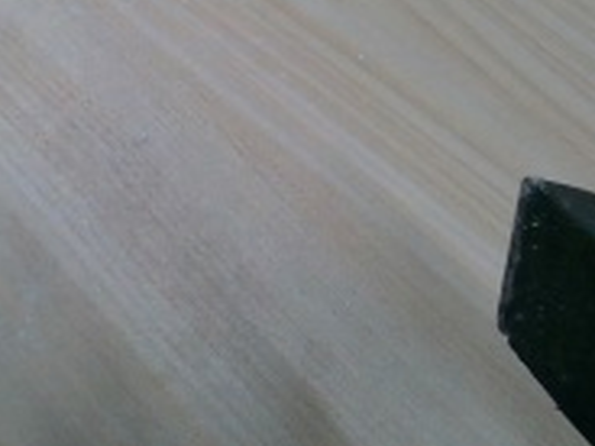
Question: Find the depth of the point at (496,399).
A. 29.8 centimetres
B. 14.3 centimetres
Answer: B

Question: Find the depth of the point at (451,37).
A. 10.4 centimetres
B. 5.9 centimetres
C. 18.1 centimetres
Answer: C

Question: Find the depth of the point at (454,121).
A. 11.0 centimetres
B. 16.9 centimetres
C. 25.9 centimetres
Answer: B

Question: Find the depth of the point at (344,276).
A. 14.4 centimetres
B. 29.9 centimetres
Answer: A

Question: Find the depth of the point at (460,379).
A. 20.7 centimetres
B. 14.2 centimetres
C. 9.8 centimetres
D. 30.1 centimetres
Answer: B

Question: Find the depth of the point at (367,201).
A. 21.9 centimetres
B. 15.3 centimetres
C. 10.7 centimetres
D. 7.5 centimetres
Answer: B

